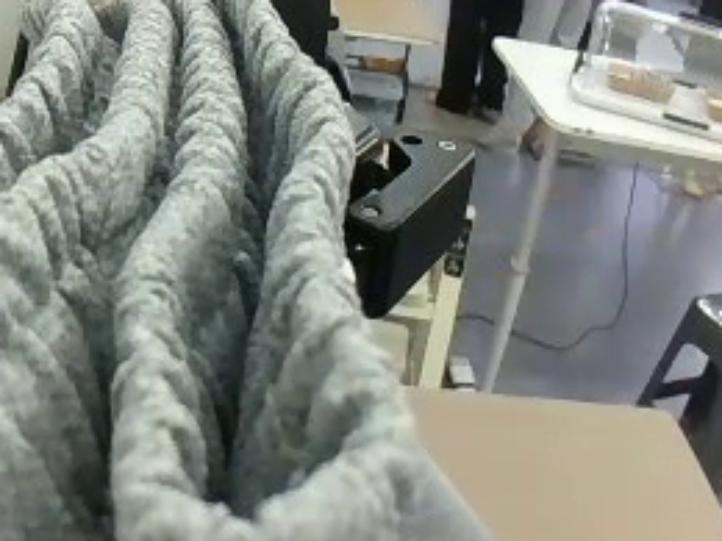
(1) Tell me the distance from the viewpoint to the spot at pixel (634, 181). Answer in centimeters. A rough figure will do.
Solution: Around 402 centimeters.
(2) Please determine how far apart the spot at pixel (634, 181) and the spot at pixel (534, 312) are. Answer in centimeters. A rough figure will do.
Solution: About 134 centimeters.
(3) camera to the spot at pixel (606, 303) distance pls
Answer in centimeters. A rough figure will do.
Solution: 304 centimeters from the camera.
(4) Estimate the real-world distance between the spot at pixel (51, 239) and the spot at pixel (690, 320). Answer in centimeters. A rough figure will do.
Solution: approx 232 centimeters
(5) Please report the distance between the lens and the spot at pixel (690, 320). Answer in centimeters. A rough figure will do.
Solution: That's 226 centimeters.
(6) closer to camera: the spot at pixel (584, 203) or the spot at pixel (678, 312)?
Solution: The spot at pixel (678, 312).
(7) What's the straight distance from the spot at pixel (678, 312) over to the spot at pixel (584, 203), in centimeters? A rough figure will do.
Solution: Roughly 76 centimeters in a straight line.
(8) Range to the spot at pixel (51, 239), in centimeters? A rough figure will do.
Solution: 8 centimeters.
